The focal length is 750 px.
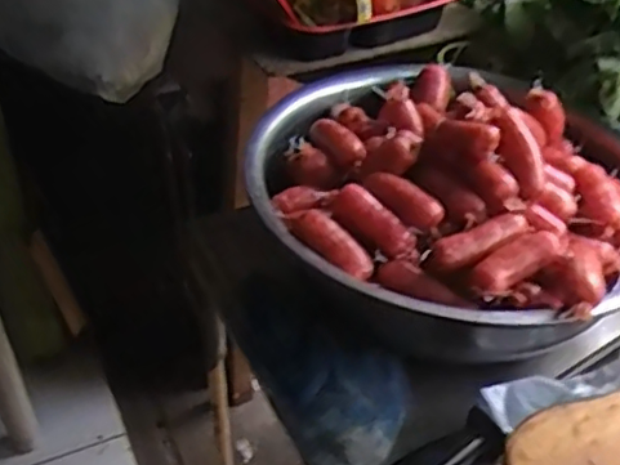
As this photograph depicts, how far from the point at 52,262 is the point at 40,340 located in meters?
0.206

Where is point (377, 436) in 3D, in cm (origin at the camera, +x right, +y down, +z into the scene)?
(5.2, 15.8, 59.1)

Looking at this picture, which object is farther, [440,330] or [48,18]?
[48,18]

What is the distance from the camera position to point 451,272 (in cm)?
57.8

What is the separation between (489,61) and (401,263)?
1.226 feet

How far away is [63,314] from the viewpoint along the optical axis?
1370 mm

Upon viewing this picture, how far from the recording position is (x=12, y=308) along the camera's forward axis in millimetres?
1337

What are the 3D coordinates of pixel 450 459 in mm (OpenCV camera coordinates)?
(101, 165, 555)

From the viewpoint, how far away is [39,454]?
1316mm

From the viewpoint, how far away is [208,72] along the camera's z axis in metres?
1.565

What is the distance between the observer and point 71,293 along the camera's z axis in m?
1.350

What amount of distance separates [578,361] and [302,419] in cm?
24.7

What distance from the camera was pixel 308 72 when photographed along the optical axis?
2.530 feet

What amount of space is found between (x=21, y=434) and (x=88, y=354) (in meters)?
0.193

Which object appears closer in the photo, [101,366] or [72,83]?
[72,83]

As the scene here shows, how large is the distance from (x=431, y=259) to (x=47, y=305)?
0.970 meters

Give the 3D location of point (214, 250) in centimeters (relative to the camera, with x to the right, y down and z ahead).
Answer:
(-9.7, 1.8, 76.1)

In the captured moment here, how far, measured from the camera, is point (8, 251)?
123.5 cm

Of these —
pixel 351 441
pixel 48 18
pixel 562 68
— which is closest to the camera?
pixel 351 441

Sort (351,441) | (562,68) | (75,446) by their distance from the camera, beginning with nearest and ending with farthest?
(351,441), (562,68), (75,446)

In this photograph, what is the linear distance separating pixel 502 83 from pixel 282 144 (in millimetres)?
282

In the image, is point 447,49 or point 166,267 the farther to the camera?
point 166,267

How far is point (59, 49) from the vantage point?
90.9cm
